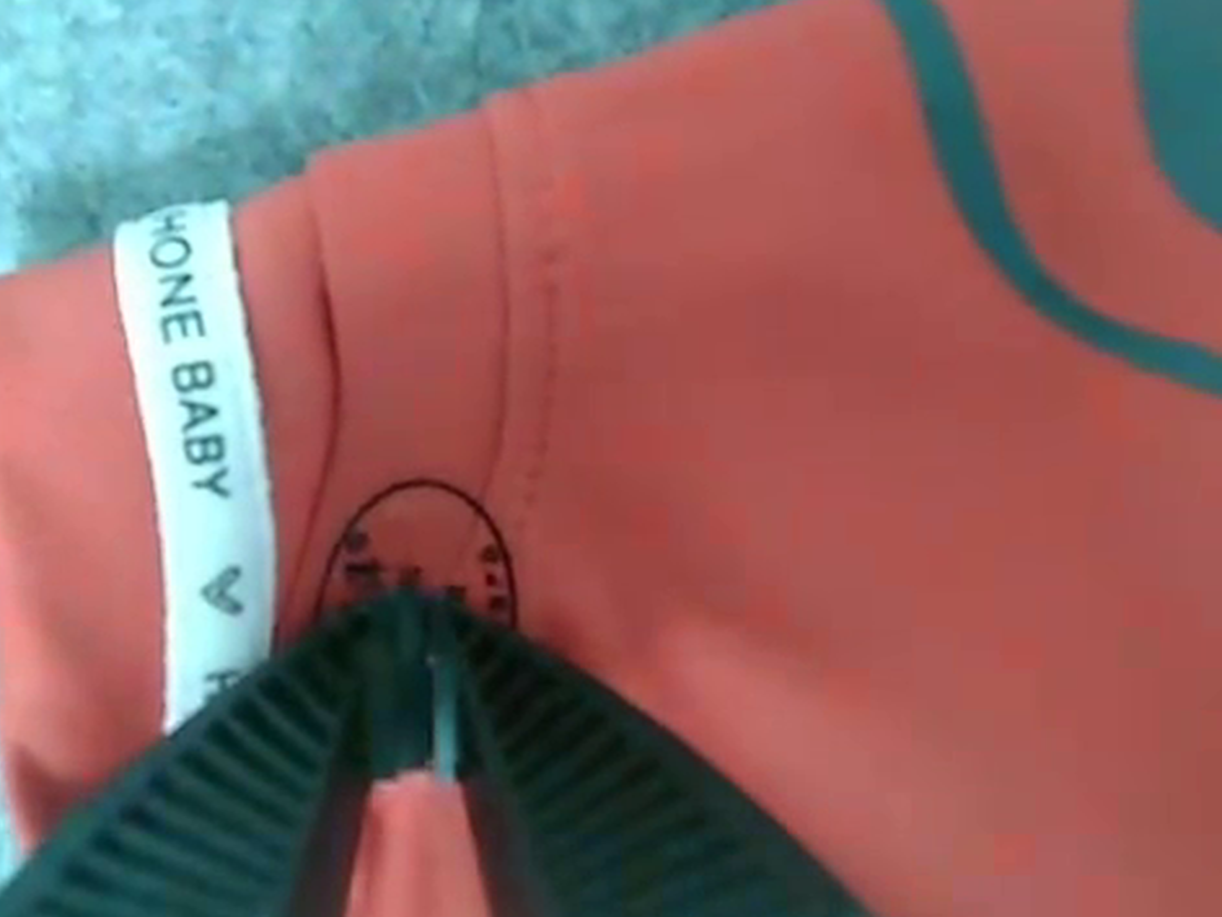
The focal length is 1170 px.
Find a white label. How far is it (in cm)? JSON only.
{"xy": [172, 257], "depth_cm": 11.0}
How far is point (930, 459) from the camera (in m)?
0.11
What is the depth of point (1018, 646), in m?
0.12
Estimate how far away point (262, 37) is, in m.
0.12
